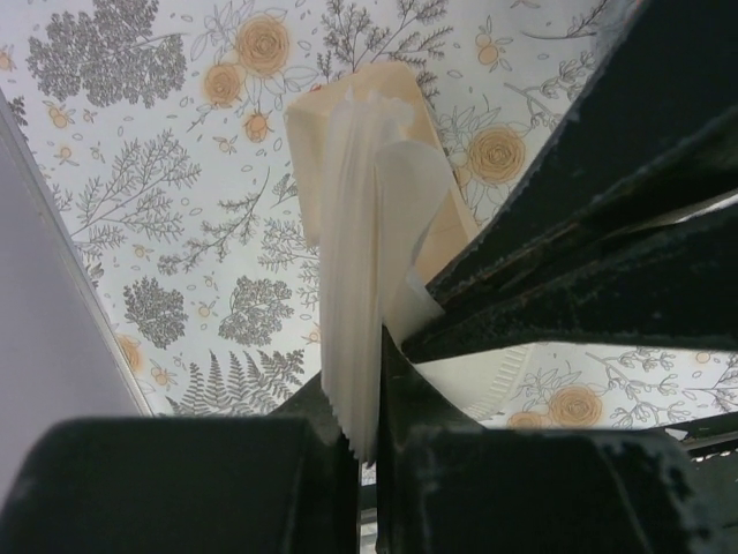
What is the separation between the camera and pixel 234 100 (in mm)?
331

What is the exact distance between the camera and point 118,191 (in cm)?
36.2

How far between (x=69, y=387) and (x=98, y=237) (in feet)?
0.461

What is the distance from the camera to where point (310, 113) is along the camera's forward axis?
7.82 inches

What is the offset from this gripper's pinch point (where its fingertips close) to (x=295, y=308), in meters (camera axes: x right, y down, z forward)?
(-0.062, 0.005, 0.214)

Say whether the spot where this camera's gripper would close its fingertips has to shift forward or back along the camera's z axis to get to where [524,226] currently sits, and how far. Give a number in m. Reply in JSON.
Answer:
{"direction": "back", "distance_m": 0.086}

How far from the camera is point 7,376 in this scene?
1.168 ft

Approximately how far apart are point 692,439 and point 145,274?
0.453 meters

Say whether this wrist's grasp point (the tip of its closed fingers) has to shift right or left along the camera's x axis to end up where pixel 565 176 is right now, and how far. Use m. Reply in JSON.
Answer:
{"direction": "right", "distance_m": 0.025}

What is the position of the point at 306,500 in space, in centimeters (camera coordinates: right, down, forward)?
(-0.6, 1.9, 3.9)

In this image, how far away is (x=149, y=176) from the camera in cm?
35.5

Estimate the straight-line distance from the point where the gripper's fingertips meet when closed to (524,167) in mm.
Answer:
217

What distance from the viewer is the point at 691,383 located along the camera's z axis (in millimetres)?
330

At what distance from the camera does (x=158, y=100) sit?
1.113 feet

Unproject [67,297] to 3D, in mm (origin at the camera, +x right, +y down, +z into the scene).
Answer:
(-281, 17, 407)

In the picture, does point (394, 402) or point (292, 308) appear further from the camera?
point (292, 308)

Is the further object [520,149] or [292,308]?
[292,308]

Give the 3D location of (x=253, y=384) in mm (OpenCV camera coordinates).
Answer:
(-105, 91, 386)

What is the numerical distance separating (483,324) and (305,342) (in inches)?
12.02

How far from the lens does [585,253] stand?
0.062 m

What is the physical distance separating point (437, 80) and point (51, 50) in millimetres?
295

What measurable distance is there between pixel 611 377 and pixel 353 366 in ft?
1.026

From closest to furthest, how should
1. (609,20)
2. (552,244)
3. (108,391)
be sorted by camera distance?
(552,244) < (609,20) < (108,391)

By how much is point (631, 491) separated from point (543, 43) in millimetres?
324

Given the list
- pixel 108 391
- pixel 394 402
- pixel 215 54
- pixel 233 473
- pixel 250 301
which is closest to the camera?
pixel 233 473

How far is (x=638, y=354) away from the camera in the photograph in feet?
1.084

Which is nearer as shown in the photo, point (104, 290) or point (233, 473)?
point (233, 473)
